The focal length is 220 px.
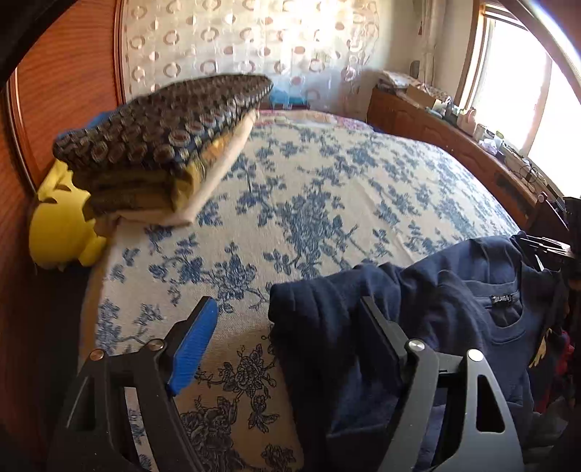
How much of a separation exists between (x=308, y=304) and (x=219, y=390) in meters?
0.072

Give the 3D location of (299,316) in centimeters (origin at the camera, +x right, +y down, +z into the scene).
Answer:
(0.6, 3.5, 10.7)

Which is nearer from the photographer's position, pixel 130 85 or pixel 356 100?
pixel 130 85

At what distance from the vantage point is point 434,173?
0.329 metres

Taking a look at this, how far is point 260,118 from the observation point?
1119 millimetres

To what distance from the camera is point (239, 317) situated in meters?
0.135

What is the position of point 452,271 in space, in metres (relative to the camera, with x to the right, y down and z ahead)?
(0.139, 0.022, 0.149)

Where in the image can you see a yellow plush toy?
(62, 225)

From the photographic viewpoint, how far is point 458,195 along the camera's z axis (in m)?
0.296

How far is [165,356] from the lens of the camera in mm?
64

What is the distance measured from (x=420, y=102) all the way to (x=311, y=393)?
205.8 centimetres

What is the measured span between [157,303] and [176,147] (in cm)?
10.6

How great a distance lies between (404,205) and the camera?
240 mm

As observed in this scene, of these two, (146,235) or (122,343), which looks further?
(146,235)

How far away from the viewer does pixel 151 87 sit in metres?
1.326

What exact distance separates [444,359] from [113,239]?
244 mm

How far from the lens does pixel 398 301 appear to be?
12.9 centimetres

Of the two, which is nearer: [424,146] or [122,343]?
[122,343]
